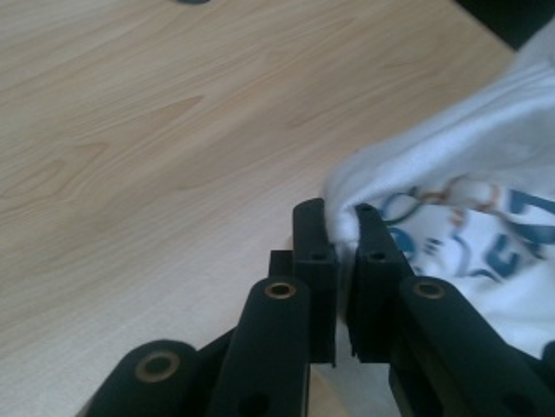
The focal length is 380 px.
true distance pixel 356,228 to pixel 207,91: 21 centimeters
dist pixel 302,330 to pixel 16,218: 20 centimeters
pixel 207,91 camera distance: 27 centimeters
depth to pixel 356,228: 9 centimeters
